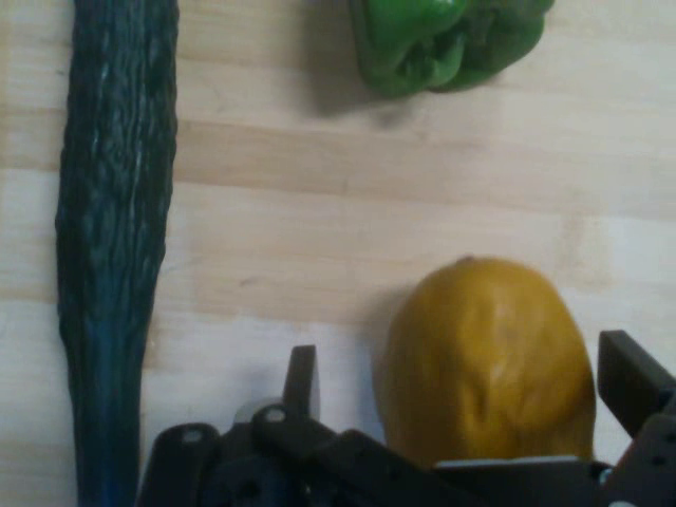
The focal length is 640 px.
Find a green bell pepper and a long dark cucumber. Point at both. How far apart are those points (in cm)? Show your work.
Green bell pepper: at (416, 44), depth ≈ 21.2 cm
Long dark cucumber: at (118, 153), depth ≈ 20.9 cm
Difference across the image ≈ 10.4 cm
Depth difference = 21.2 − 20.9 = 0.3 cm
Straight-line distance = √(difference across the image² + depth difference²) = √(10.4² + 0.3²) = 10.4 cm
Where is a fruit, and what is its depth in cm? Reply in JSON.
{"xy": [482, 393], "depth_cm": 15.8}
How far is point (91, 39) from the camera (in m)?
0.214
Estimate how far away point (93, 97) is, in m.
0.210
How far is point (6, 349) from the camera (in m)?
0.226
